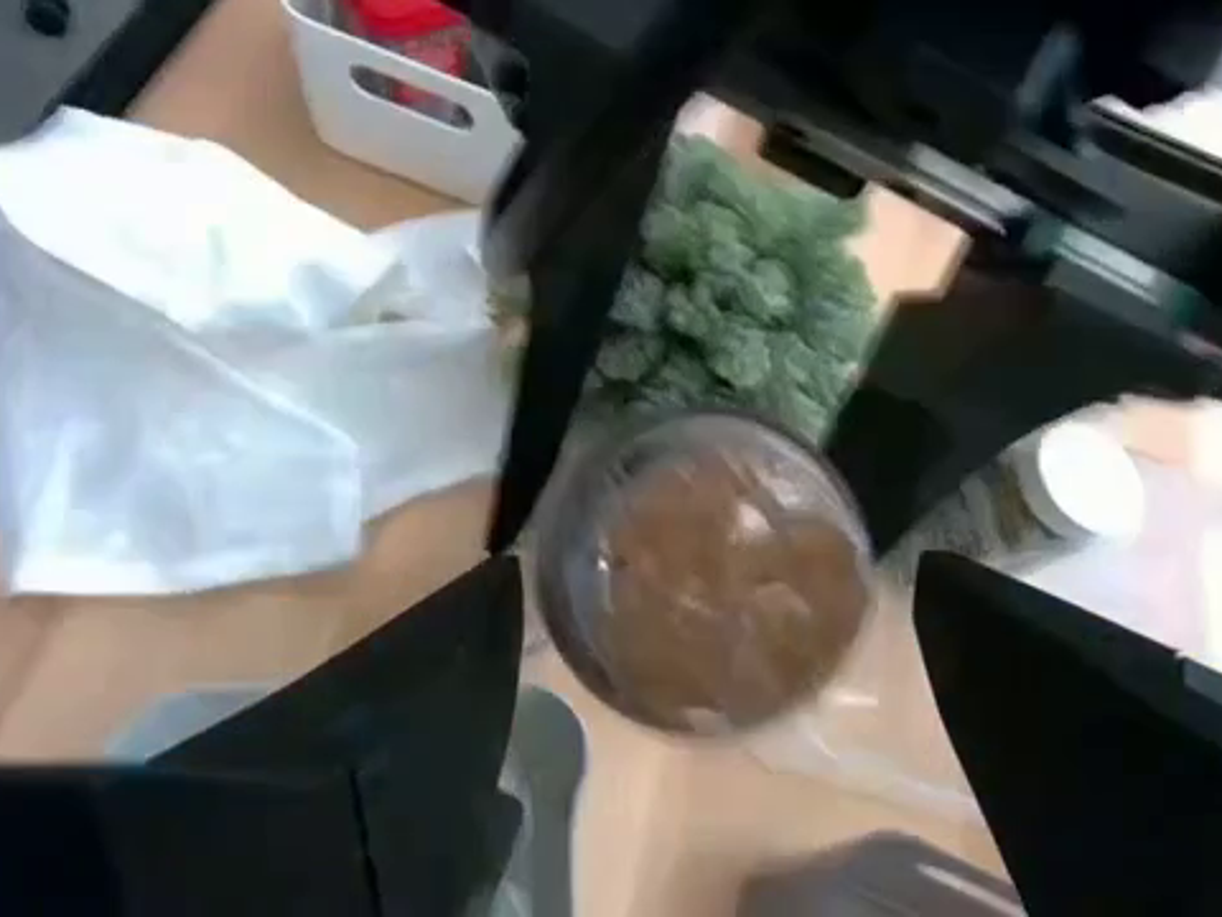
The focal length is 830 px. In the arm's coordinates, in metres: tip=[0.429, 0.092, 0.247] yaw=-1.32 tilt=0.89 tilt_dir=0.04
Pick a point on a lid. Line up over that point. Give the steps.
Lid: at (1078, 469)
Spot straight below the gripper: (709, 599)
Gap right in the picture: about 0.200 m
Gap up in the picture: about 0.113 m
Picture right, in the arm's axes = (cos(yaw), sin(yaw)) = (cos(-1.32), sin(-1.32)) = (0.248, -0.969)
Picture up, in the arm's axes = (-sin(yaw), cos(yaw)) = (0.969, 0.248)
Move = gap right * picture right + gap up * picture up = 0.200 * (0.248, -0.969) + 0.113 * (0.969, 0.248) = (0.159, -0.166) m
New position = tip + move = (0.429, 0.092) + (0.159, -0.166) = (0.588, -0.074) m
Length of the move = sqrt(0.159^2 + (-0.166)^2) = 0.230 m
Lined up before the move (within 0.02 m)? 0.230 >= 0.02, so no
